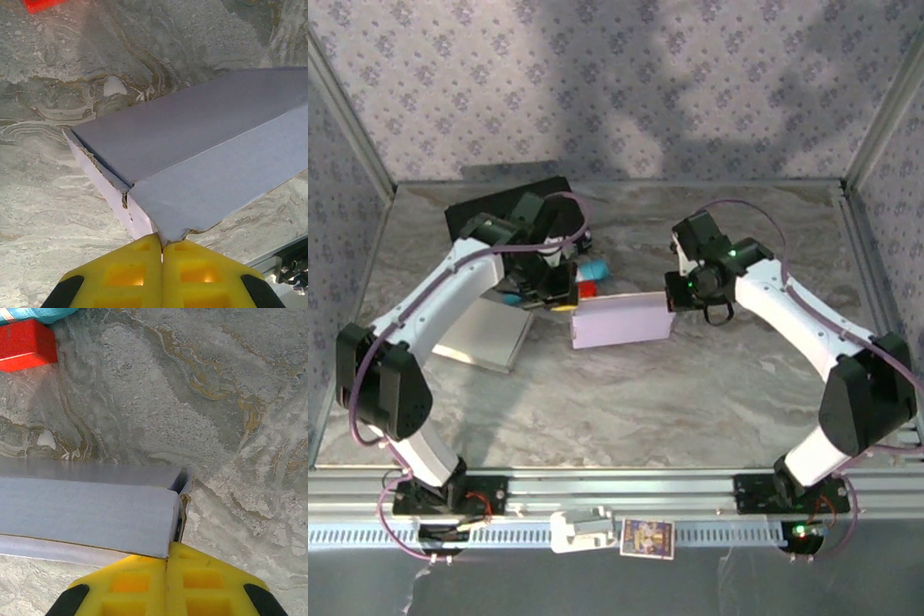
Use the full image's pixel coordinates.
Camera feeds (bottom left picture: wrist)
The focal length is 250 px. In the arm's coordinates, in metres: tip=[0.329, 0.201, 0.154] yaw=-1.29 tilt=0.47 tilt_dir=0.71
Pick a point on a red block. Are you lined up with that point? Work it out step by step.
Red block: pixel (16, 344)
Going straight down, the gripper lands at: (196, 498)
Error right in the image ≈ -0.153 m
Error up in the image ≈ 0.141 m
Image right, in the arm's axes = (cos(yaw), sin(yaw)) = (cos(-1.29), sin(-1.29)) = (0.277, -0.961)
Image up, in the arm's axes = (-sin(yaw), cos(yaw)) = (0.961, 0.277)
Move = error right × image right + error up × image up = -0.153 × (0.277, -0.961) + 0.141 × (0.961, 0.277) = (0.093, 0.186) m
New position = tip + move = (0.329, 0.201) + (0.093, 0.186) = (0.422, 0.387) m
Distance to move = √(0.093² + 0.186²) = 0.208 m
Lined up (within 0.02 m)? 0.208 ≥ 0.02, so no
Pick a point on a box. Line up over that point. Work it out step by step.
Box: pixel (66, 510)
Going straight down, the gripper lands at: (196, 498)
Error right in the image ≈ -0.036 m
Error up in the image ≈ 0.018 m (measured parallel to the ground, though from here the point appears below the landing spot)
Image right, in the arm's axes = (cos(yaw), sin(yaw)) = (cos(-1.29), sin(-1.29)) = (0.277, -0.961)
Image up, in the arm's axes = (-sin(yaw), cos(yaw)) = (0.961, 0.277)
Move = error right × image right + error up × image up = -0.036 × (0.277, -0.961) + 0.018 × (0.961, 0.277) = (0.007, 0.040) m
New position = tip + move = (0.329, 0.201) + (0.007, 0.040) = (0.336, 0.241) m
Distance to move = √(0.007² + 0.040²) = 0.041 m
Lined up before the move (within 0.02 m)? 0.041 ≥ 0.02, so no
